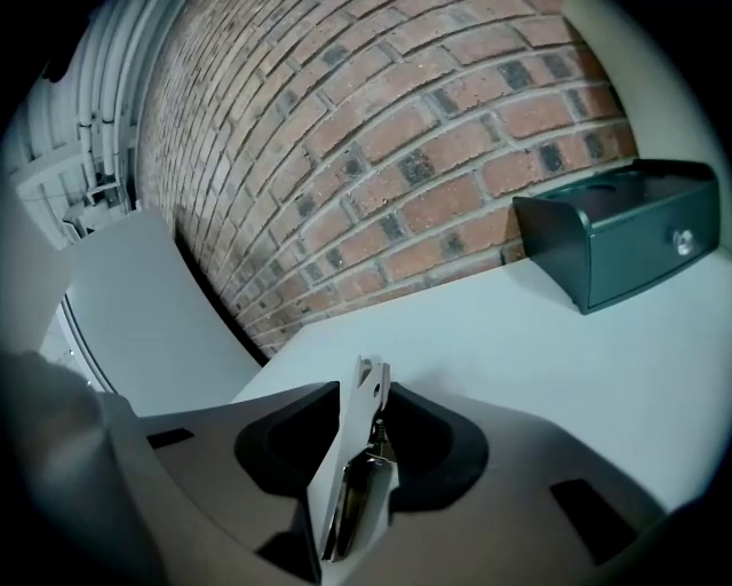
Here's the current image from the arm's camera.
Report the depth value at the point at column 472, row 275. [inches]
I'd say 9.3 inches.
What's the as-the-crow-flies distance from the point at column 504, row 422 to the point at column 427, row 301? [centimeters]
I get 18.3 centimeters.
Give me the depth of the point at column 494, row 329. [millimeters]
The depth is 135 millimeters.
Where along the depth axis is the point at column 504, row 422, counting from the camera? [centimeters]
7.1 centimeters from the camera.
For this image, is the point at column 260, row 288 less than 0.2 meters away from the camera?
No.
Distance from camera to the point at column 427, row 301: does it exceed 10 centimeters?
Yes.
